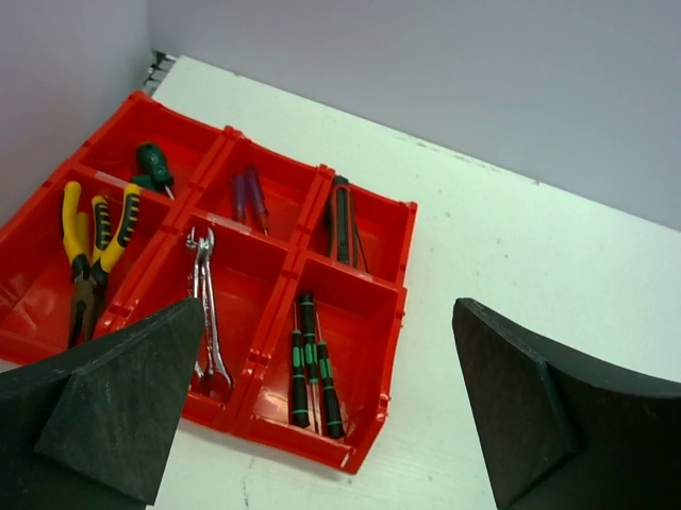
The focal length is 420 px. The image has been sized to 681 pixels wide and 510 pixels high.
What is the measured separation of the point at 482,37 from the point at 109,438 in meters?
0.649

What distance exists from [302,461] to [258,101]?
20.31 inches

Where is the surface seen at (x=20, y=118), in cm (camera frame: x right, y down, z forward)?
(-30.7, -13.5, 39.1)

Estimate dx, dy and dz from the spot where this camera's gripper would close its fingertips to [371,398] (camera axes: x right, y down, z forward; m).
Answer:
(0.032, 0.110, 0.228)

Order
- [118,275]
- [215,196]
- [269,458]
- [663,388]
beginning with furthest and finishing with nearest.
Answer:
1. [215,196]
2. [118,275]
3. [269,458]
4. [663,388]

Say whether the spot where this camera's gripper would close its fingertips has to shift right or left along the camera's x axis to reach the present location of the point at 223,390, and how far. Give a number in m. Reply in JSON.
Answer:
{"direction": "left", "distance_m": 0.105}

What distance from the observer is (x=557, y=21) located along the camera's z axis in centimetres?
54.8

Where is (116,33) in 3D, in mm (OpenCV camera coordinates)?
(-287, -288, 519)

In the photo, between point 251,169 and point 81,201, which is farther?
point 251,169

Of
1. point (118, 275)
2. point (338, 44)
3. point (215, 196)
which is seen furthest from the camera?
point (338, 44)

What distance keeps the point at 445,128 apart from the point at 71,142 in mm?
545

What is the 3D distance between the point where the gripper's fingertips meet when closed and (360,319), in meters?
0.333

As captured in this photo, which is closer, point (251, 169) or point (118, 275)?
point (118, 275)

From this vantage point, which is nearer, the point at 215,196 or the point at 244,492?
the point at 244,492

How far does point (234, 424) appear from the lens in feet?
1.164

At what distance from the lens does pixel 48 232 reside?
0.385 m

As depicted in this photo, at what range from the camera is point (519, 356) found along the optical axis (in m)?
0.093

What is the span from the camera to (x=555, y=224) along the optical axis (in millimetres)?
703

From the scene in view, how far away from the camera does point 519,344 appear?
96mm

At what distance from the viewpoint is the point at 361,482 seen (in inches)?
15.61

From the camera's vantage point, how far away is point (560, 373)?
0.256 ft

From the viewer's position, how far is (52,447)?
7.4 centimetres

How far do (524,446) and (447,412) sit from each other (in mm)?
398

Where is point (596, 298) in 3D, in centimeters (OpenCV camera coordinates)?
(39.0, 5.8, 63.4)

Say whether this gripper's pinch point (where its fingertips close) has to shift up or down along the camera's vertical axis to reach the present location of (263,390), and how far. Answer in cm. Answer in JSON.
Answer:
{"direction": "down", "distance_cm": 11.2}

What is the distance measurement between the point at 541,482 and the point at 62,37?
540mm

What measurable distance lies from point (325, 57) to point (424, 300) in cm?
39.4
